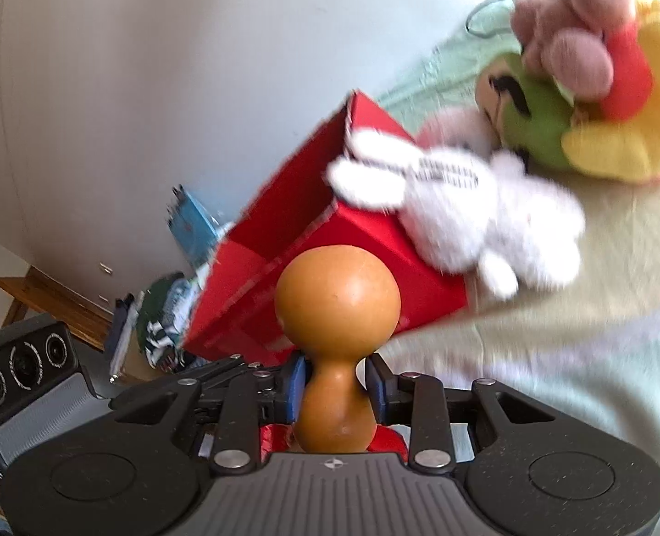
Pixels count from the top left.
Comparing how far point (295, 466) and point (127, 35) are from the camera, the farther is point (127, 35).
The camera's distance to point (390, 103) comes out to 58.8 cm.
Of point (237, 187) and point (302, 283), the lower depth value goes to point (302, 283).
Judging by eye, point (377, 265) is 12.7 cm from the camera.
Measured point to point, point (587, 98) and point (377, 265) are 16.4 cm apart.
